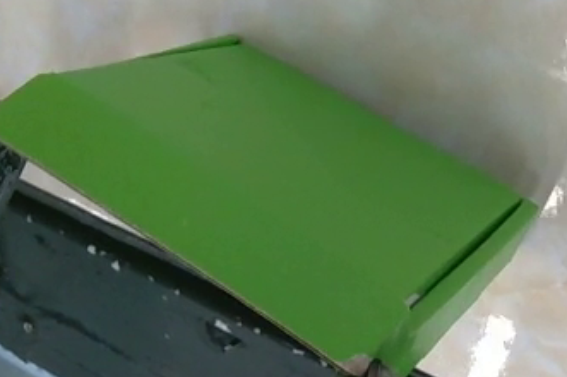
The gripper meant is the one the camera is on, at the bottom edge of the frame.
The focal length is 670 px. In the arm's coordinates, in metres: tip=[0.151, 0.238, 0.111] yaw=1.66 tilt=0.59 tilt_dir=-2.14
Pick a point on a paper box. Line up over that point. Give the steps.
Paper box: pixel (262, 192)
Going straight down, the gripper lands at: (395, 342)
Offset right in the picture ≈ -0.045 m
Offset up in the picture ≈ 0.024 m
Picture right, in the arm's axes = (cos(yaw), sin(yaw)) = (cos(1.66), sin(1.66)) = (-0.089, 0.996)
Picture up, in the arm's axes = (-sin(yaw), cos(yaw)) = (-0.996, -0.089)
Move = offset right × picture right + offset up × picture up = -0.045 × (-0.089, 0.996) + 0.024 × (-0.996, -0.089) = (-0.020, -0.047) m
Target = tip + move = (0.151, 0.238) + (-0.020, -0.047) = (0.131, 0.191) m
Length of the move = √((-0.020)² + (-0.047)²) = 0.051 m
Lined up to begin with (within 0.02 m)? 0.051 ≥ 0.02, so no
